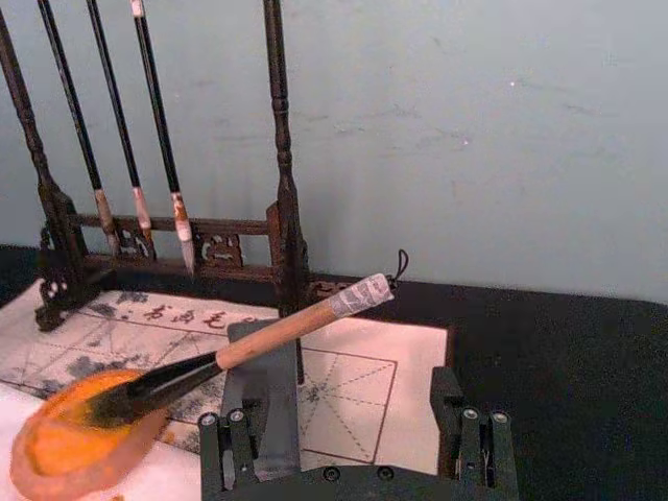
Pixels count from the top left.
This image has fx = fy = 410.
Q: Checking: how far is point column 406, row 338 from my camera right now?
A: 37.0 cm.
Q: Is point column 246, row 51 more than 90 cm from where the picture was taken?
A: No.
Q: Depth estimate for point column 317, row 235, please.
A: 48.6 cm.
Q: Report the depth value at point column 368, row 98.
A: 40.3 cm.
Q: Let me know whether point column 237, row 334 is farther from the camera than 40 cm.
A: No.
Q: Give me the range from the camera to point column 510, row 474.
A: 11.6 cm.
